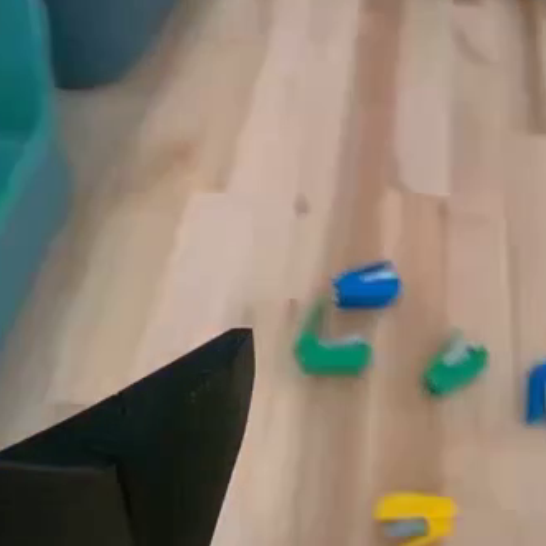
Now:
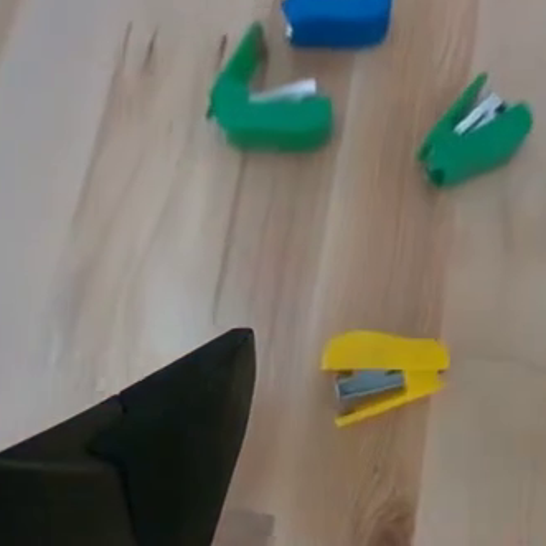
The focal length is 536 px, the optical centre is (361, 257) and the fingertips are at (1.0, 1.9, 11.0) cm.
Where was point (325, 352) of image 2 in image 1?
[377, 506]
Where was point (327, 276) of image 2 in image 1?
[370, 456]
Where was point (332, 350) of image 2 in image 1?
[384, 505]
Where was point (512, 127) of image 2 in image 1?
[476, 360]
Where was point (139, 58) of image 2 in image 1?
[239, 315]
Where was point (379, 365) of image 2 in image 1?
[411, 515]
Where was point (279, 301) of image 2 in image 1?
[340, 473]
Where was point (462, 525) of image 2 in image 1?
out of view
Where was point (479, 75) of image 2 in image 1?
[454, 329]
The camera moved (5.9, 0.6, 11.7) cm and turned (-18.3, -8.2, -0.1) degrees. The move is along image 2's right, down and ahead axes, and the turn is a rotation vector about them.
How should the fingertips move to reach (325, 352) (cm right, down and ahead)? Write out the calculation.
Match in image 1: (377, 506)
Lens distortion: small
With the camera's turn undone = (377, 506) rotated by (18.3, 8.2, 0.1) degrees = (450, 321)
Shift in x = 450 - 325 = 125 px
Pixels from centre = 450 - 361 = 89 px
Depth = (focal length · move right - pixels from centre · move ahead) / shift = (536 · 5.9 - 89 · 11.7) / 125 = (3162.4 - 1041.3) / 125 = 2121.1 / 125 = 17.0 cm
Right of the camera = (x - centre x) · depth / focal length = (325 - 361) · 17.0 / 536 = -1.1 cm
Down from the camera = (y - centre y) · depth / focal length = (352 - 257) · 17.0 / 536 = 3.0 cm
Offset = (right, down, depth) - fingertips = (-1.1, 3.0, 17.0) - (1.0, 1.9, 11.0) = (-2.1, 1.1, 6.0) cm
Between the fingers? no
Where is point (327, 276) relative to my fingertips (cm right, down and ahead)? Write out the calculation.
Match in image 1: (370, 456)
Lens distortion: small
With the camera's turn undone = (370, 456) rotated by (18.3, 8.2, 0.1) degrees = (445, 277)
Shift in x = 445 - 327 = 118 px
Pixels from centre = 445 - 361 = 84 px
Depth = (focal length · move right - pixels from centre · move ahead) / shift = (536 · 5.9 - 84 · 11.7) / 118 = (3162.4 - 982.8) / 118 = 2179.6 / 118 = 18.5 cm
Right of the camera = (x - centre x) · depth / focal length = (327 - 361) · 18.5 / 536 = -1.2 cm
Down from the camera = (y - centre y) · depth / focal length = (276 - 257) · 18.5 / 536 = 0.7 cm
Offset = (right, down, depth) - fingertips = (-1.2, 0.7, 18.5) - (1.0, 1.9, 11.0) = (-2.2, -1.2, 7.5) cm
Between the fingers? no
